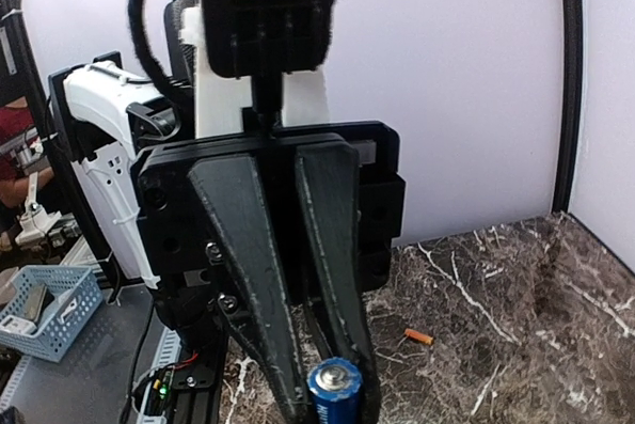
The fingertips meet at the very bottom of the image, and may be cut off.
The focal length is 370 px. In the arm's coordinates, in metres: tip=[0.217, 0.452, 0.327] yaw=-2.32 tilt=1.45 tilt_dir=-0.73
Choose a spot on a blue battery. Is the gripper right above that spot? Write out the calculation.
Blue battery: pixel (335, 382)
Going straight down, the gripper lands at: (332, 420)
Gap right in the picture ≈ 0.005 m
Gap up in the picture ≈ -0.009 m (as if seen from straight overhead; perspective puts the point's pixel above the landing spot)
Picture right, in the arm's axes = (cos(yaw), sin(yaw)) = (cos(-2.32), sin(-2.32)) = (-0.681, -0.732)
Picture up, in the arm's axes = (-sin(yaw), cos(yaw)) = (0.732, -0.681)
Move = gap right · picture right + gap up · picture up = 0.005 · (-0.681, -0.732) + (-0.009) · (0.732, -0.681) = (-0.010, 0.002) m
Goal = tip + move = (0.217, 0.452) + (-0.010, 0.002) = (0.207, 0.454) m
Length of the move = √((-0.010)² + 0.002²) = 0.010 m
Lined up (within 0.02 m)? 0.010 < 0.02, so yes
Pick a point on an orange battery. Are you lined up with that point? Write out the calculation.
Orange battery: pixel (413, 334)
Going straight down, the gripper lands at: (332, 420)
Gap right in the picture ≈ 0.074 m
Gap up in the picture ≈ 0.294 m
Picture right, in the arm's axes = (cos(yaw), sin(yaw)) = (cos(-2.32), sin(-2.32)) = (-0.681, -0.732)
Picture up, in the arm's axes = (-sin(yaw), cos(yaw)) = (0.732, -0.681)
Move = gap right · picture right + gap up · picture up = 0.074 · (-0.681, -0.732) + 0.294 · (0.732, -0.681) = (0.165, -0.254) m
Goal = tip + move = (0.217, 0.452) + (0.165, -0.254) = (0.382, 0.198) m
Length of the move = √(0.165² + (-0.254)²) = 0.303 m
Lined up (within 0.02 m)? 0.303 ≥ 0.02, so no
